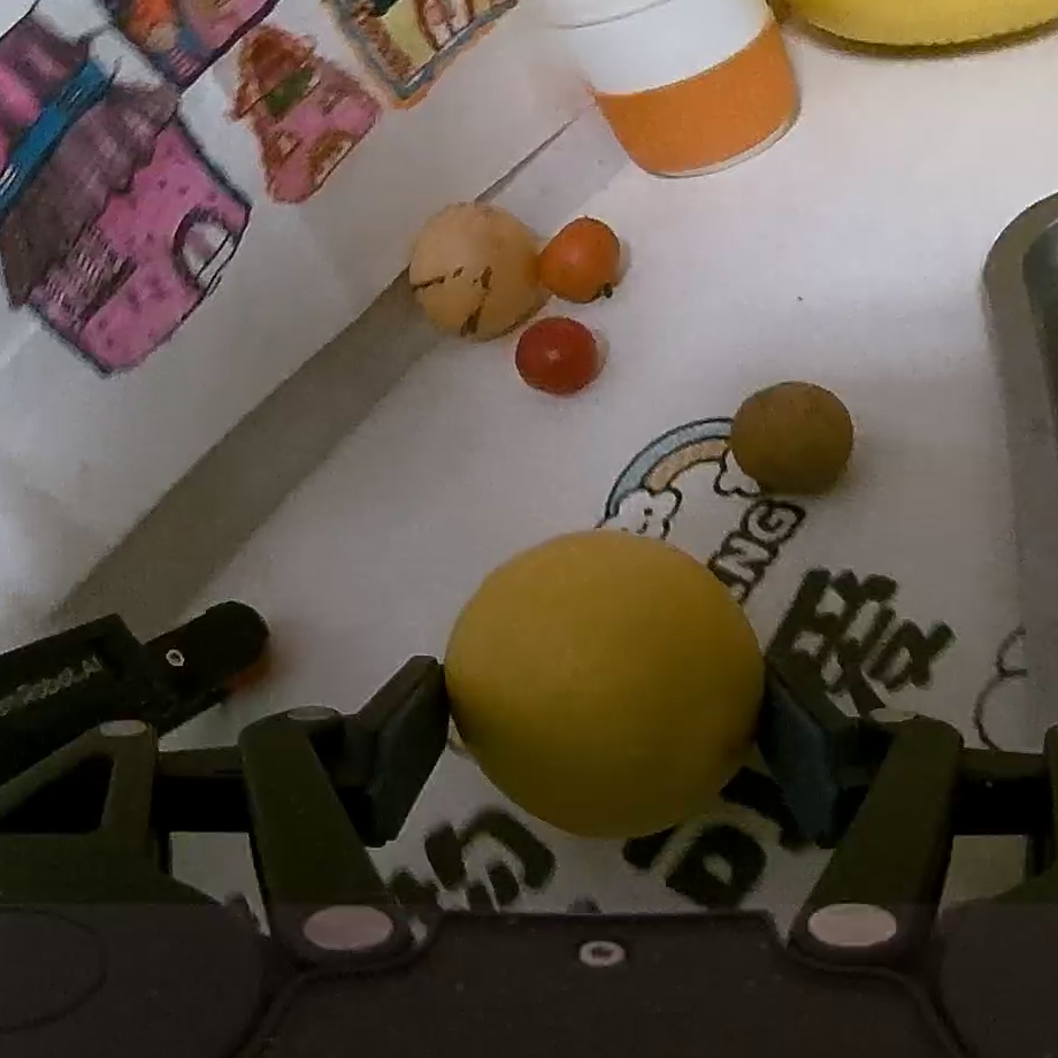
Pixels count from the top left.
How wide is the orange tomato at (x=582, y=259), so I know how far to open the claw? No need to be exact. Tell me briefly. Width-wise, the orange tomato at (x=582, y=259) comes in at 28 mm.
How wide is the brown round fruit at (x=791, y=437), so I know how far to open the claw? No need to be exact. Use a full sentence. Width-wise, the brown round fruit at (x=791, y=437) comes in at 30 mm.
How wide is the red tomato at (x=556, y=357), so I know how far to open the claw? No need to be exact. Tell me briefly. Width-wise, the red tomato at (x=556, y=357) comes in at 28 mm.
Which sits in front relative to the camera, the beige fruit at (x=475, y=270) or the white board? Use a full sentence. Comparing how far the beige fruit at (x=475, y=270) and the white board are from the camera, the nearer is the white board.
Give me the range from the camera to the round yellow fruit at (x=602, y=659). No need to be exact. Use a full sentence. The photo places the round yellow fruit at (x=602, y=659) at a depth of 119 mm.
